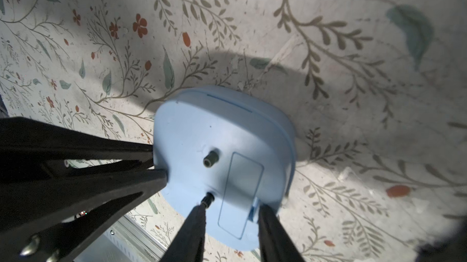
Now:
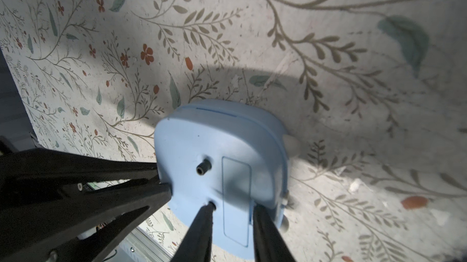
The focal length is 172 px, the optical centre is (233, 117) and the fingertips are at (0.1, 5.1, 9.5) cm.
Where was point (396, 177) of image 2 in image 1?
[385, 167]
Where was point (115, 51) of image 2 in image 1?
[104, 19]
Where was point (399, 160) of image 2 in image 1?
[389, 150]
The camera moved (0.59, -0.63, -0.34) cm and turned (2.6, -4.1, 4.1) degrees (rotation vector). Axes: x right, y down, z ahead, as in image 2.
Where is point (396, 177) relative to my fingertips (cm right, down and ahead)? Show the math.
In image 1: (385, 167)
Lens distortion: small
With the camera's turn undone = (385, 167) rotated by (-2.6, 4.1, -4.1) degrees = (415, 167)
Disparity in x = 415 − 396 = 19 px
Pixels from centre = 415 − 233 = 182 px
Depth = (focal length × move right − pixels from centre × move ahead) / disparity = (172 × 0.59 − 182 × (-0.34)) / 19 = (101.48 − (-61.88)) / 19 = 163.36 / 19 = 8.6 cm
Right of the camera = (x − centre x) × depth / focal length = (396 − 233) × 8.6 / 172 = 8.2 cm
Down from the camera = (y − centre y) × depth / focal length = (177 − 117) × 8.6 / 172 = 3.0 cm
From the fingertips = (right, down, depth) − fingertips = (8.2, 3.0, 8.6) − (0.1, 5.1, 9.5) = (8.1, -2.1, -0.9) cm
Between the fingers? no
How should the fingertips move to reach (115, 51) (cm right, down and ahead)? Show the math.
In image 1: (104, 19)
Lens distortion: small
With the camera's turn undone = (104, 19) rotated by (-2.6, 4.1, -4.1) degrees = (119, 42)
Disparity in y = 42 − 51 = -9 px, too small to triangulate
Depth by eye ≈ 17.6 cm
Right of the camera ≈ -12.1 cm
Down from the camera ≈ -6.3 cm
From the fingertips = (right, down, depth) − fingertips = (-12.1, -6.3, 17.6) − (0.1, 5.1, 9.5) = (-12.2, -11.4, 8.1) cm
Between the fingers? no
